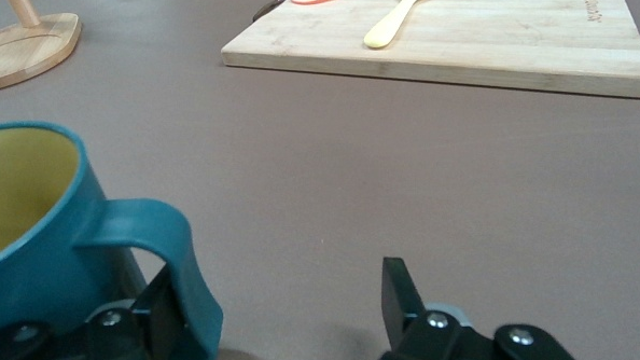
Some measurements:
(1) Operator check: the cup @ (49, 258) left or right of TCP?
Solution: My answer: left.
